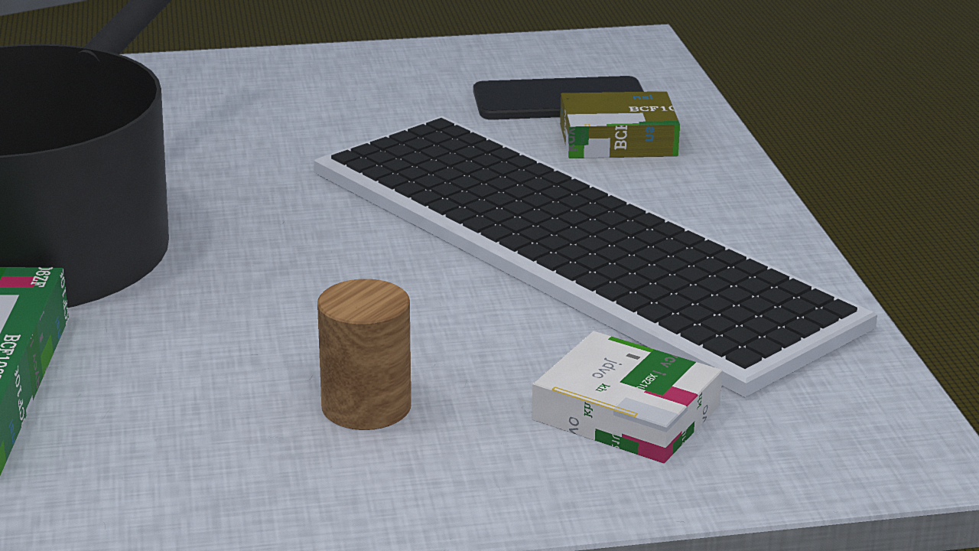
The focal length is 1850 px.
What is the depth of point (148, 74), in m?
1.291
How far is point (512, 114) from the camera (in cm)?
151.2
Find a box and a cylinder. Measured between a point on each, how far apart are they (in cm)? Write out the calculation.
Box: at (619, 125), depth ≈ 143.6 cm
Cylinder: at (365, 353), depth ≈ 107.3 cm
Gap across the image ≈ 23.7 cm
Depth gap = 143.6 − 107.3 = 36.3 cm
Total distance = √(gap across the image² + depth gap²) = √(23.7² + 36.3²) = 43.4 cm
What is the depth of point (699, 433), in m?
1.100
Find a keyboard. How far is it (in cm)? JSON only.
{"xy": [600, 252], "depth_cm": 126.8}
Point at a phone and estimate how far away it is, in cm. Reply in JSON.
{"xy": [541, 95], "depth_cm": 153.9}
